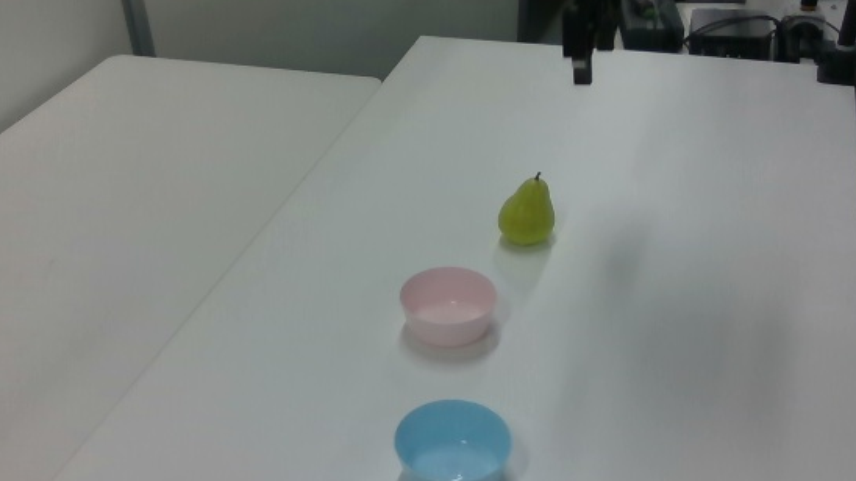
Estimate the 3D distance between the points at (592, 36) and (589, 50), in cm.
1.6
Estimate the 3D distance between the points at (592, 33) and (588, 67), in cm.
4.1
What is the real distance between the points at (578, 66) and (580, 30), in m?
0.056
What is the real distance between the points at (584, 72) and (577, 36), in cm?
5.5
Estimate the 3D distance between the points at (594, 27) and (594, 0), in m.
0.030
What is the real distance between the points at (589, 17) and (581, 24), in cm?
3.5
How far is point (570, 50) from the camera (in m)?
1.114
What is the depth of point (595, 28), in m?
1.116
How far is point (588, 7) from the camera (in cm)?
110.0
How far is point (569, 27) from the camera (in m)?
1.095
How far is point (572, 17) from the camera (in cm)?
108.7
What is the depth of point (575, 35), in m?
1.095
